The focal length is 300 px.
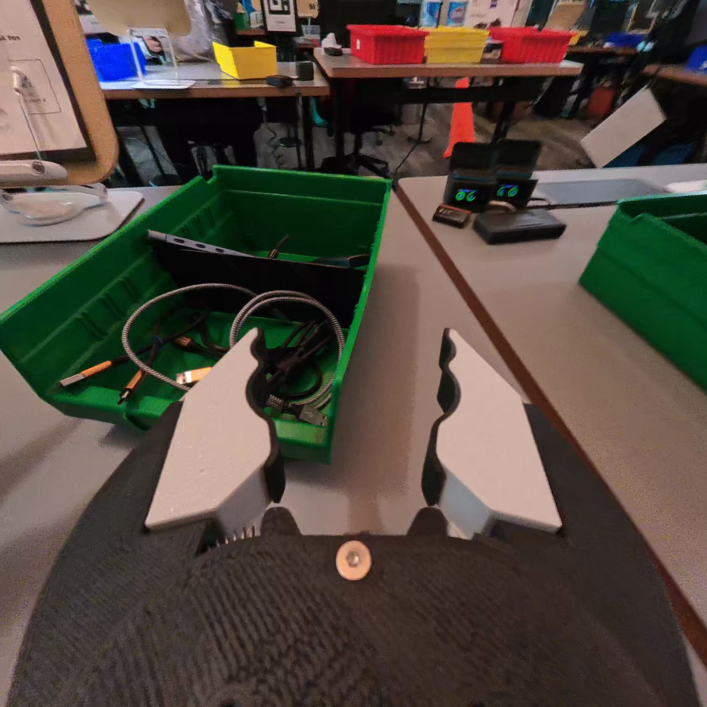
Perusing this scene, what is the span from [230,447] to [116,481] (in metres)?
0.024

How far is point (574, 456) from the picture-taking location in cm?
7.2

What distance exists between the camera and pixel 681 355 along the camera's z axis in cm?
29.4

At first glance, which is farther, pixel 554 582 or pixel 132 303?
pixel 132 303

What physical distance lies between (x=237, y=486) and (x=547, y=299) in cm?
41.4

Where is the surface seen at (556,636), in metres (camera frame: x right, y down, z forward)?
(0.029, 0.040, 0.042)

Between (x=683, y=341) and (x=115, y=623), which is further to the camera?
(x=683, y=341)

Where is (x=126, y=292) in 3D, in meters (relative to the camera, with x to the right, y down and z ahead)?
(-0.194, -0.052, 0.253)

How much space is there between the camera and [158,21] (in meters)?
1.133

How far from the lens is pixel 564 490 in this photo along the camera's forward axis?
2.54 inches

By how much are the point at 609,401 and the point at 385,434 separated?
211 mm

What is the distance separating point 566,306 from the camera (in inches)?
14.13

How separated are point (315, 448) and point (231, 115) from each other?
178.7 cm

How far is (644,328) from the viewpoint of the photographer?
32.2 cm

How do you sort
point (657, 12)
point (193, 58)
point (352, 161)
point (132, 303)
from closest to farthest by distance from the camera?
point (132, 303) → point (193, 58) → point (352, 161) → point (657, 12)

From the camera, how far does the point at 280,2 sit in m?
1.756

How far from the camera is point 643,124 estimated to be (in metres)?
2.122
